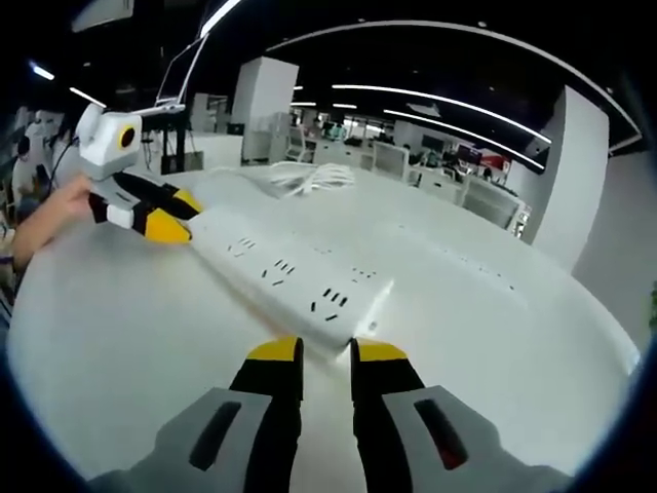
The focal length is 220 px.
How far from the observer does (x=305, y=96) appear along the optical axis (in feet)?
14.803

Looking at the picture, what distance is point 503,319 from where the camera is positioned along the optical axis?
185 mm

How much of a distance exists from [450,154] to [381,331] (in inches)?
207.80

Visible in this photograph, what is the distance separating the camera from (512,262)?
1.146ft

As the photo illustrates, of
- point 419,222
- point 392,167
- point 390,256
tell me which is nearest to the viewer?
point 390,256

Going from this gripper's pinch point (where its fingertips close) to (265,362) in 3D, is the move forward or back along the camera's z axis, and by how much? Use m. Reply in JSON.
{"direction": "back", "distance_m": 0.044}

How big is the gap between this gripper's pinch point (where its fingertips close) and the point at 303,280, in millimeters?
58

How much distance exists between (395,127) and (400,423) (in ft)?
17.964

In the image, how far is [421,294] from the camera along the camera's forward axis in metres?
0.210

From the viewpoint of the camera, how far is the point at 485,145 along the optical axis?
12.200ft

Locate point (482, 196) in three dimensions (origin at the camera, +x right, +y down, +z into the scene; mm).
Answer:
(975, -309, 1082)

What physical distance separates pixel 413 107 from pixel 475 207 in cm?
421.9

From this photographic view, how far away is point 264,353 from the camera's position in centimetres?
9.0

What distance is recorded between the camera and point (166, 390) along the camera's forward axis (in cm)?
8.1

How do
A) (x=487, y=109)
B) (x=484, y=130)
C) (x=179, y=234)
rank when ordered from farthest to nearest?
1. (x=484, y=130)
2. (x=487, y=109)
3. (x=179, y=234)

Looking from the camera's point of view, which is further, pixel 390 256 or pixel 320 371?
pixel 390 256

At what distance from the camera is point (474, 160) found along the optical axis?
3863mm

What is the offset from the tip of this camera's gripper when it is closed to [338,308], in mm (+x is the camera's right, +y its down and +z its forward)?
(-3, -12, 19)

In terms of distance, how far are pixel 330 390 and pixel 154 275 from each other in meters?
0.180

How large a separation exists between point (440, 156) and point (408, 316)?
5.222 m

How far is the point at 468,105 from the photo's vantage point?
9.781 feet

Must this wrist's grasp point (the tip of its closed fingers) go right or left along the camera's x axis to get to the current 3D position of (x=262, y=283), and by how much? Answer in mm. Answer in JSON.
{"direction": "left", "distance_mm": 62}

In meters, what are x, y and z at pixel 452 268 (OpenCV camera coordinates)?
(0.177, 0.032, 0.271)

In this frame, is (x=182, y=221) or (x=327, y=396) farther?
(x=182, y=221)

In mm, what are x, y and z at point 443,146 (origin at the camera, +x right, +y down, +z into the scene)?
(2693, -2298, 4116)

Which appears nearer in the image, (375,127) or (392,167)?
(392,167)

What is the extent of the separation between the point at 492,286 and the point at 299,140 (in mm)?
3321
